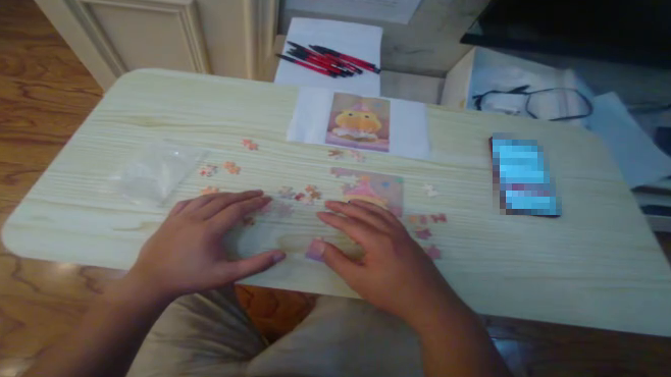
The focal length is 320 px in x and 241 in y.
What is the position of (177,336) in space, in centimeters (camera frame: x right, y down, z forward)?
(-21.8, 26.7, 44.9)

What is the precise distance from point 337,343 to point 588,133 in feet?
1.943

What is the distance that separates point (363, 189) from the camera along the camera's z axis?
437 millimetres

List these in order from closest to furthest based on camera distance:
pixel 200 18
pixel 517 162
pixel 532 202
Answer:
1. pixel 532 202
2. pixel 517 162
3. pixel 200 18

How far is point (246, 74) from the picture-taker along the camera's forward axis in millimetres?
857

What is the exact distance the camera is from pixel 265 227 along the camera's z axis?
389mm

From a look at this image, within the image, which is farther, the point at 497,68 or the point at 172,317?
the point at 497,68

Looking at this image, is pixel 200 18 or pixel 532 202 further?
pixel 200 18

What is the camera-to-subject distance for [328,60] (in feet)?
2.098

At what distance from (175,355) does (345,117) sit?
1.620ft

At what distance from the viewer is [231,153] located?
0.421 metres

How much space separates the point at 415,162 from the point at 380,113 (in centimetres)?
12.1

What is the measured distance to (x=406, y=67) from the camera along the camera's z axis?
89.8 centimetres

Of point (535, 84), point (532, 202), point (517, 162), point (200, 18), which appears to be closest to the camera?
point (532, 202)

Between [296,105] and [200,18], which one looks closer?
[296,105]

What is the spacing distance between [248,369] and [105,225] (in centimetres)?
30.5

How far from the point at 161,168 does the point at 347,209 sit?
241mm

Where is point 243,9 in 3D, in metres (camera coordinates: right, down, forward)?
(-0.206, -0.535, 0.656)

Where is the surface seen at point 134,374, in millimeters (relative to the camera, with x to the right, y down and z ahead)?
(-252, 306, 410)

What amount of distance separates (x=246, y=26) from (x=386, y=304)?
2.631 ft

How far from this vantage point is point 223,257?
0.317 m

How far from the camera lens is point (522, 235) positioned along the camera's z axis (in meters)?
0.454

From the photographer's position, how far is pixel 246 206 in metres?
0.339
